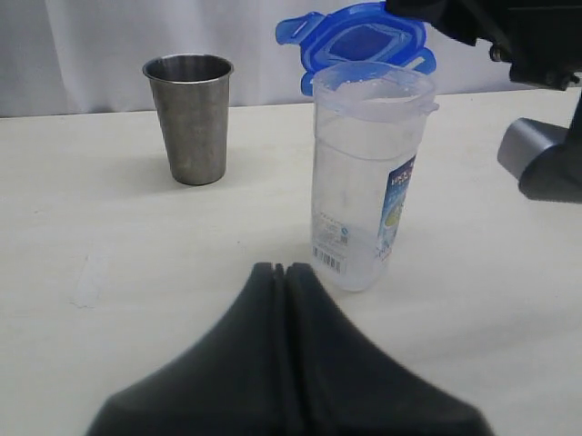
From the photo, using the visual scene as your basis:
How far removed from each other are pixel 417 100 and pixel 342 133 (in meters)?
0.049

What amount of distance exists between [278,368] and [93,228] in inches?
15.79

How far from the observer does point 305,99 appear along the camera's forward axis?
705 mm

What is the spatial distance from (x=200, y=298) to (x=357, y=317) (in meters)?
0.124

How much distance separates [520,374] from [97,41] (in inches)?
23.33

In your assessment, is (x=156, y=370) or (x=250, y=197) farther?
(x=250, y=197)

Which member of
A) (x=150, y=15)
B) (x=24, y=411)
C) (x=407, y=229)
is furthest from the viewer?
(x=150, y=15)

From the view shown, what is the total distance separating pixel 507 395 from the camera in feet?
0.965

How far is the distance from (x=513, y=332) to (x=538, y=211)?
18.5cm

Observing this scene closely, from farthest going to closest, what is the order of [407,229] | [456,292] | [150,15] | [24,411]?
[150,15]
[407,229]
[456,292]
[24,411]

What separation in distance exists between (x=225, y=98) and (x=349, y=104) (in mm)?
222

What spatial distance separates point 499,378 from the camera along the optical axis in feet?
0.998

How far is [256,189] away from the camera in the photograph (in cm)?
49.2

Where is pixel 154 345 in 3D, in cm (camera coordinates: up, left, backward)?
(-10.5, 9.6, -31.9)

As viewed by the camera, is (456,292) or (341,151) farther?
(456,292)

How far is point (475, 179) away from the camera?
0.521 m

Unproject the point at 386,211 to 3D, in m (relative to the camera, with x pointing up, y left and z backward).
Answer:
(-0.009, -0.068, -0.313)

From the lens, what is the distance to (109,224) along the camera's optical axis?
433mm

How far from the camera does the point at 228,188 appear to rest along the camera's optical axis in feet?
1.614

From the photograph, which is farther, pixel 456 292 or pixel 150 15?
pixel 150 15

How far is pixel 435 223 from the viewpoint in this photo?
44.7 centimetres

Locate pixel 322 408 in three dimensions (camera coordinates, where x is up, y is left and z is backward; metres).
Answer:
(-0.025, -0.004, -0.054)

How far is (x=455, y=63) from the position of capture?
2.369ft
